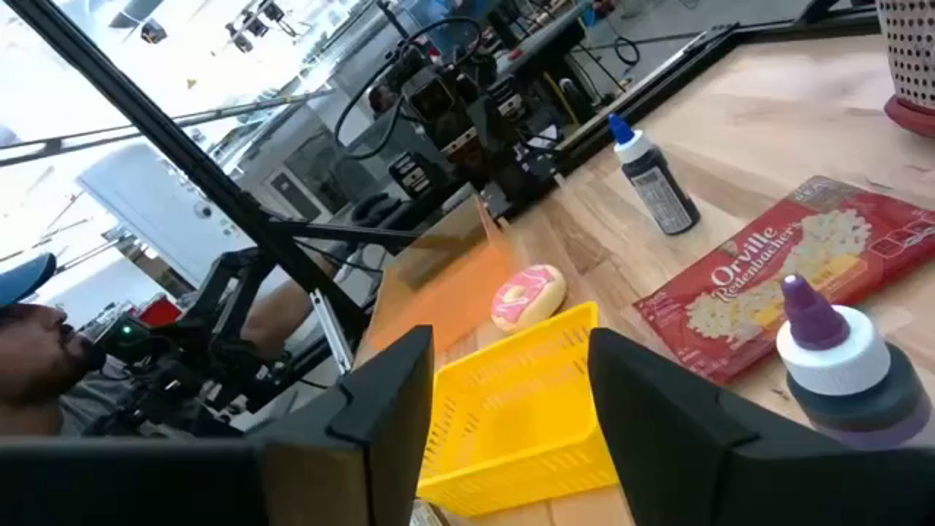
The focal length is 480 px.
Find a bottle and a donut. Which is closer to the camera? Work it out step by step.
Bottle: pixel (674, 211), depth ≈ 41.0 cm
Donut: pixel (531, 294), depth ≈ 45.7 cm
Compare the depths: 41.0 < 45.7
Closer to the camera: bottle
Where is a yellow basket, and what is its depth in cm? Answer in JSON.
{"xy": [491, 472], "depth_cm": 28.3}
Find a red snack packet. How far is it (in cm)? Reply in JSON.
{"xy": [842, 234], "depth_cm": 28.2}
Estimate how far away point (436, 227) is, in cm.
73.3
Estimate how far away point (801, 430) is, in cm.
6.2
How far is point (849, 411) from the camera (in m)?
0.15
